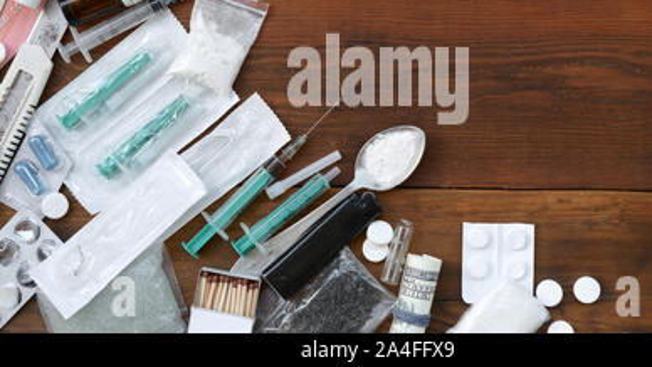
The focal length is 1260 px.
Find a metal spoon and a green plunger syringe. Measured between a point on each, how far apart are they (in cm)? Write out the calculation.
Metal spoon: at (331, 202), depth ~ 71.6 cm
Green plunger syringe: at (247, 194), depth ~ 71.1 cm
Offset in the image plane ~ 4.8 cm
Depth offset = 71.6 - 71.1 = 0.5 cm
Straight-line distance = sqrt(offset in the image plane**2 + depth offset**2) = sqrt(4.8**2 + 0.5**2) = 4.8 cm
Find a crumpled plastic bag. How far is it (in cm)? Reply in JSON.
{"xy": [328, 302], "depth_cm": 71.2}
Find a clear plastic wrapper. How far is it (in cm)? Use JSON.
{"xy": [118, 236], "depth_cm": 70.5}
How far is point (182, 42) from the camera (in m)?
0.715
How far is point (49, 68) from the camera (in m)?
0.707
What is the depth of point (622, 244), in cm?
72.2
